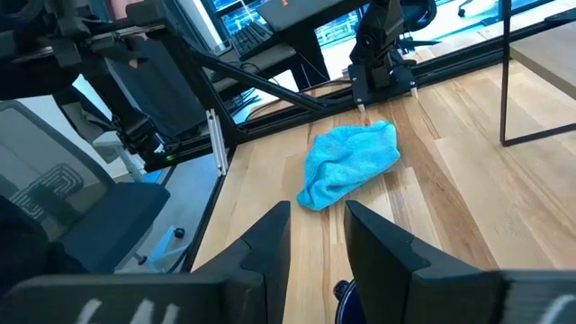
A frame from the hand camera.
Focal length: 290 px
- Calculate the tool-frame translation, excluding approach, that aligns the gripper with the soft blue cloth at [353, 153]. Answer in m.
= right 0.085 / down 0.096
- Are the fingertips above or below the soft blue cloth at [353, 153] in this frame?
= below
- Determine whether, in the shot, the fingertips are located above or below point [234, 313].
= above
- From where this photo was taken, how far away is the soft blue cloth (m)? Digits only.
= 0.470
